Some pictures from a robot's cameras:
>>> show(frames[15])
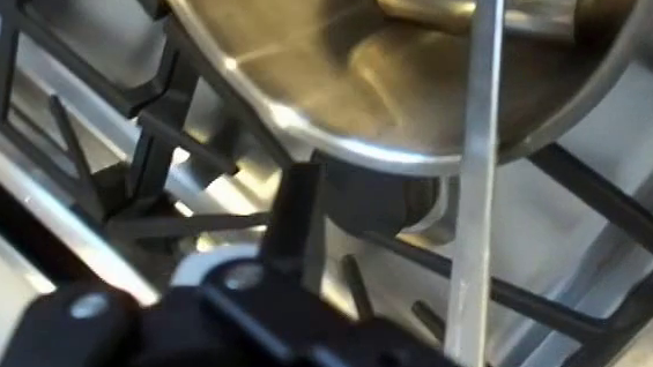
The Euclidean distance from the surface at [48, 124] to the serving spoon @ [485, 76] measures forty-four centimetres.
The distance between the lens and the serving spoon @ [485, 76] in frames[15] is twenty-four centimetres.
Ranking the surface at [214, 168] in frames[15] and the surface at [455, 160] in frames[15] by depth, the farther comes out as the surface at [214, 168] in frames[15].
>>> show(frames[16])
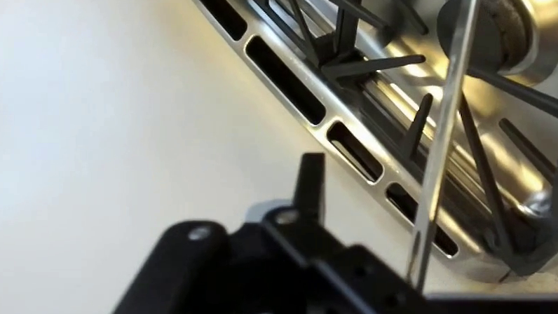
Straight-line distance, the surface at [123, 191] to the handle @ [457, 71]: forty-nine centimetres.
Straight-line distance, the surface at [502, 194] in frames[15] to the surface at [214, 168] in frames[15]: nineteen centimetres.
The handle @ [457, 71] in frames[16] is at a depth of fifteen centimetres.
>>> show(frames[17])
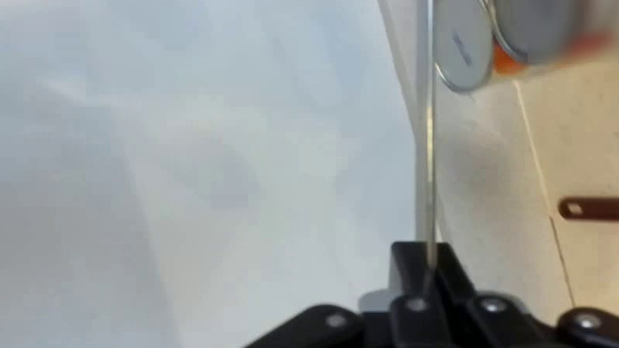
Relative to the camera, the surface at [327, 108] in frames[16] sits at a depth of fifty-six centimetres.
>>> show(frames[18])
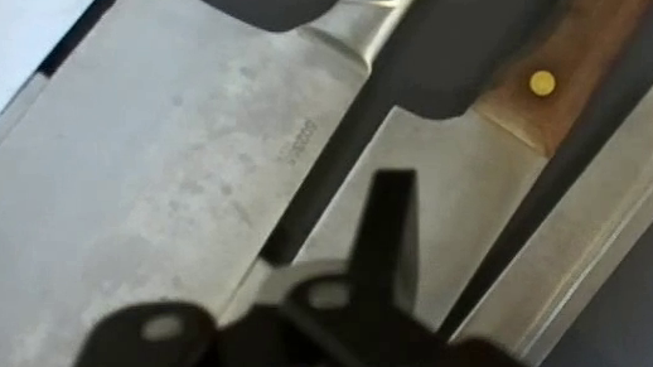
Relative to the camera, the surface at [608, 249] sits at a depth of twenty-five centimetres.
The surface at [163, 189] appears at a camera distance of twenty-seven centimetres.
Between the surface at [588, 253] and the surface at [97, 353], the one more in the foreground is the surface at [97, 353].
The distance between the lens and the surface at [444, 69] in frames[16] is forty-two centimetres.
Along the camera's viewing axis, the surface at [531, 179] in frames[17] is forty-nine centimetres out.
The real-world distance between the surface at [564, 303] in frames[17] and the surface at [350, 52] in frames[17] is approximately twenty-nine centimetres.
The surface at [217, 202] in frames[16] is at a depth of fifty-eight centimetres.
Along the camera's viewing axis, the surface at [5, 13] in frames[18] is twenty-eight centimetres out.
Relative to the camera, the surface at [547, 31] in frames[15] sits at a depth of twenty-nine centimetres.
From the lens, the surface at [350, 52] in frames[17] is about fifty-three centimetres away.
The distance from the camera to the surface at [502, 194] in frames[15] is forty-seven centimetres.
